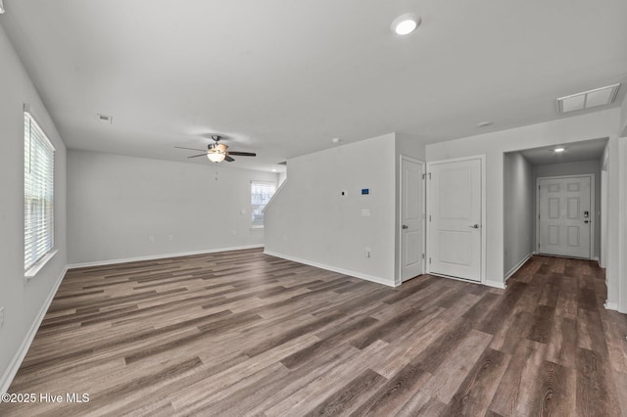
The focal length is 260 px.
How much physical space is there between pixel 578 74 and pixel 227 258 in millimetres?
6757

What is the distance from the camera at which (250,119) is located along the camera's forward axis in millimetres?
3787

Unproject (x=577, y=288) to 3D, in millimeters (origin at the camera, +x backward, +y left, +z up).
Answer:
(-4164, -4190, -1267)

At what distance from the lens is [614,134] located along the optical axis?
10.8 ft

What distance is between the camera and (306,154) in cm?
605

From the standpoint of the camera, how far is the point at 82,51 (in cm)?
214

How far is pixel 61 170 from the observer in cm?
471

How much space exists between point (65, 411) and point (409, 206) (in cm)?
463

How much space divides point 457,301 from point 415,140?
279 centimetres

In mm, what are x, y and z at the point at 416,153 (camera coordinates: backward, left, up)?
(-4844, -1908, 1022)

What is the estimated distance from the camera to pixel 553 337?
8.57 ft

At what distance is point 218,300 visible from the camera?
3.64m

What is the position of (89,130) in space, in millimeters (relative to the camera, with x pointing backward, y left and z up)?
(-4332, 3695, 1286)

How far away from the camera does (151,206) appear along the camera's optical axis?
21.9ft

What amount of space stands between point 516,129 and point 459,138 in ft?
2.65

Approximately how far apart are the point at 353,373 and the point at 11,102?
3395 mm

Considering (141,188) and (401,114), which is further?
(141,188)

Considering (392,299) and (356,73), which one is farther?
(392,299)

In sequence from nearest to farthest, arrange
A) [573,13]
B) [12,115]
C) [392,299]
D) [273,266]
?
[573,13], [12,115], [392,299], [273,266]

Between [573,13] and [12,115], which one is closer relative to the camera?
[573,13]

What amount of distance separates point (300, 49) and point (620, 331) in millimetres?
4221

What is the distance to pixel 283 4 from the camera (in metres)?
1.65

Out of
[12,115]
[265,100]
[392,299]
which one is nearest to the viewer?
[12,115]
